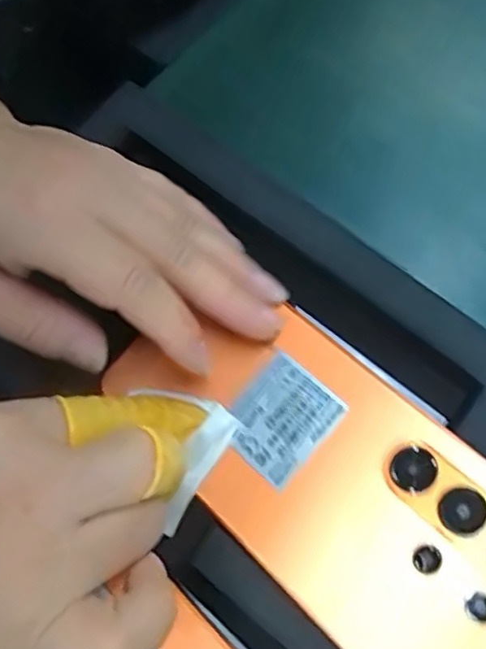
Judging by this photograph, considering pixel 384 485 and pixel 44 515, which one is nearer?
pixel 44 515

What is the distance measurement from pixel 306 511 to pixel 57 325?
0.359 ft

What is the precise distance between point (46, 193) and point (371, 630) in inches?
7.06

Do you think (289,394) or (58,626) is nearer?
(58,626)

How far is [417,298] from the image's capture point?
242 millimetres

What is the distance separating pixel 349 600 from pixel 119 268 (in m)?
0.132

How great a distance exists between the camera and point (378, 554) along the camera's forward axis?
0.215m

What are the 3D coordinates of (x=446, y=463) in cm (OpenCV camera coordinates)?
(7.1, 4.7, 21.9)

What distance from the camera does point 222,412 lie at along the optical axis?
0.768 feet

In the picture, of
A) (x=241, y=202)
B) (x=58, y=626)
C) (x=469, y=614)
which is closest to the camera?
(x=58, y=626)

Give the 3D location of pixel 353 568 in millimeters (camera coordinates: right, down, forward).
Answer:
(37, 80, 214)

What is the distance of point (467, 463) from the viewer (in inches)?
8.60

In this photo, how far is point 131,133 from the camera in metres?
0.262

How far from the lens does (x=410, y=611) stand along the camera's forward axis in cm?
20.7

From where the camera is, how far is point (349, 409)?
0.759 ft

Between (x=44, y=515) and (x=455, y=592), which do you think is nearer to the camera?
(x=44, y=515)

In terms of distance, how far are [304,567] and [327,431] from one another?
0.046 m

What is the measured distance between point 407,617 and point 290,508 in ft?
0.160

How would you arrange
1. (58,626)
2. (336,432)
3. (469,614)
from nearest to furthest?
(58,626)
(469,614)
(336,432)

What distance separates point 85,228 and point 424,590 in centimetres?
16.2

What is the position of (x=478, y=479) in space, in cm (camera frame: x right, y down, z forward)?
(8.0, 5.1, 21.6)

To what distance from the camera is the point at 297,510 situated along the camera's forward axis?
0.734 feet

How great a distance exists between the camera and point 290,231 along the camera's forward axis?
0.824ft
